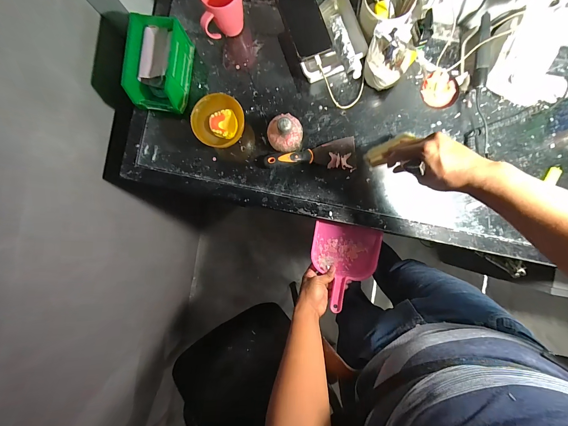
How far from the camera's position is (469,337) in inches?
13.28

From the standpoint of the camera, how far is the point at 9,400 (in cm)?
51.9

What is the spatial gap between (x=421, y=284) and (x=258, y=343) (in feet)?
1.880

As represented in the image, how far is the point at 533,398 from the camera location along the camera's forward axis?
231mm

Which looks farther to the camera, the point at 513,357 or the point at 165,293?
the point at 165,293

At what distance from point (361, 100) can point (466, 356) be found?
516 millimetres

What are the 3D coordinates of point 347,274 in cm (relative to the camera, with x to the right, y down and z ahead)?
(15.6, 15.0, 62.7)

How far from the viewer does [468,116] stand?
573mm

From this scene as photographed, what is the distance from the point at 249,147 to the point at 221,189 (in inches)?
5.37

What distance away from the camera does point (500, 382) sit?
0.254 metres

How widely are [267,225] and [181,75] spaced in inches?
32.54

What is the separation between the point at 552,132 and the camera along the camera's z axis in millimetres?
558

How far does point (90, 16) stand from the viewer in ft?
1.876

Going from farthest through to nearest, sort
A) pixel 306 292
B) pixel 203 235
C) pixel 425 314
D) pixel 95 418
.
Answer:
pixel 203 235 → pixel 95 418 → pixel 306 292 → pixel 425 314

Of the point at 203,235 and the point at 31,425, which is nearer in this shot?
the point at 31,425

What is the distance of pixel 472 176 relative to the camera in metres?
0.359

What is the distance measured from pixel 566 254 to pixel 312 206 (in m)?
0.407

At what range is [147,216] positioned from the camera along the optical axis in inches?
34.15

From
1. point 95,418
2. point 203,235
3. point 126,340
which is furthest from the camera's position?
point 203,235

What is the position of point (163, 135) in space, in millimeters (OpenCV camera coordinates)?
(-277, -179, 619)

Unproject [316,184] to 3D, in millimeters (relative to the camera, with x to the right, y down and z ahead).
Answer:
(74, -65, 595)

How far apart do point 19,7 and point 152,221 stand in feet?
1.888

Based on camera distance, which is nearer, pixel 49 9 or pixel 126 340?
pixel 49 9
